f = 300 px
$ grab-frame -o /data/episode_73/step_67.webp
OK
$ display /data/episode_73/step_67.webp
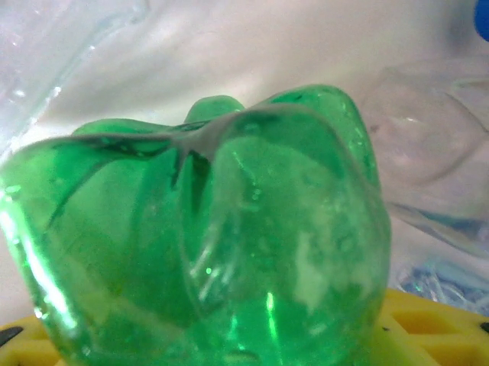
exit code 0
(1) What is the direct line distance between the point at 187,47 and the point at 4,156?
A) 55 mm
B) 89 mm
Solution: A)
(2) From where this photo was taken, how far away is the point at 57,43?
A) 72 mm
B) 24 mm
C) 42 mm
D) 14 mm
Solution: A)
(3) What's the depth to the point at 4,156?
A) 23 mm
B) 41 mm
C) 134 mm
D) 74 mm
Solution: D)
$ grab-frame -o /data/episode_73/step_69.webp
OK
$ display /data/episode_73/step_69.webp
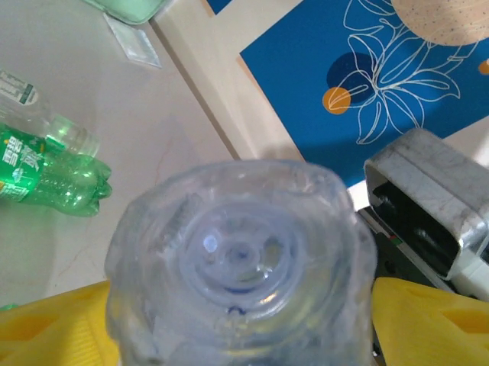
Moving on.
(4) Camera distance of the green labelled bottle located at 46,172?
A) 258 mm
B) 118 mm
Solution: A)
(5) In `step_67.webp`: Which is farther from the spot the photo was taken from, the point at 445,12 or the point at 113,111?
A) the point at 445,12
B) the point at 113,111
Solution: A)
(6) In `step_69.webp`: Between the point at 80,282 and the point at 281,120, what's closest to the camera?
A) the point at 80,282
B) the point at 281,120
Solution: A)
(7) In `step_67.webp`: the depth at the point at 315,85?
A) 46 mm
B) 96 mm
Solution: B)
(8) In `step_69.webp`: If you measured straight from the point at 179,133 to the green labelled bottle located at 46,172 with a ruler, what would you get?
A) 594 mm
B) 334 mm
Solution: B)
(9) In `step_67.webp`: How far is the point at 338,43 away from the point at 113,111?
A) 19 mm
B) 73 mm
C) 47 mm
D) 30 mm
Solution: B)
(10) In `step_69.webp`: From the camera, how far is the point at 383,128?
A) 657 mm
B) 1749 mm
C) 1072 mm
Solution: A)
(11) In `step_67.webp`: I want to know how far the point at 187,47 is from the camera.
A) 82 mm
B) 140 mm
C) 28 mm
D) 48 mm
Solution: A)
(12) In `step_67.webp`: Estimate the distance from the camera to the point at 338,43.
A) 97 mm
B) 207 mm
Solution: A)
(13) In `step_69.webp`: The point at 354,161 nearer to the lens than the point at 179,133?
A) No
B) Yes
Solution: A)
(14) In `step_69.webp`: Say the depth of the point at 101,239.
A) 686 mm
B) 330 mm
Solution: B)
